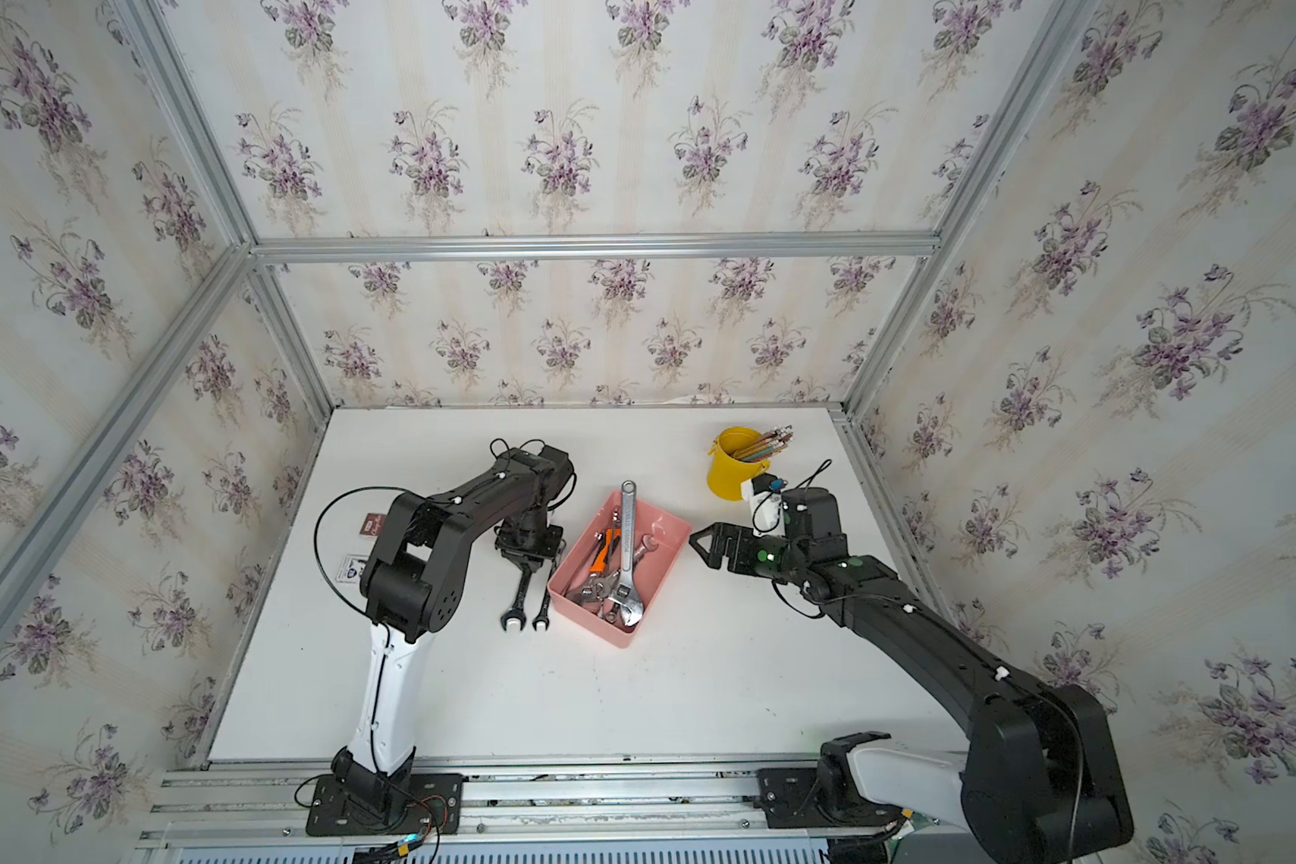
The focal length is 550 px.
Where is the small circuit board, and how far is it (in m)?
(386, 859), 0.722 m
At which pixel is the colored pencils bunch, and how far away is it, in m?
(768, 444), 0.963 m
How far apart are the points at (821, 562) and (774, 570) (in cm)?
7.7
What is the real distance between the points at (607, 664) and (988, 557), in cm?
64.7
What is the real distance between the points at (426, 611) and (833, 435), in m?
0.972
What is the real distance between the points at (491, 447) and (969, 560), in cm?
82.7
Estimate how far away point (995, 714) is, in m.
0.424
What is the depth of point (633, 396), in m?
1.258
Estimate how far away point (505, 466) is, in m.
0.719
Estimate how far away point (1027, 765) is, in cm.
40.9
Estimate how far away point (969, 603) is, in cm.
94.1
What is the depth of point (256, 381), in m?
1.017
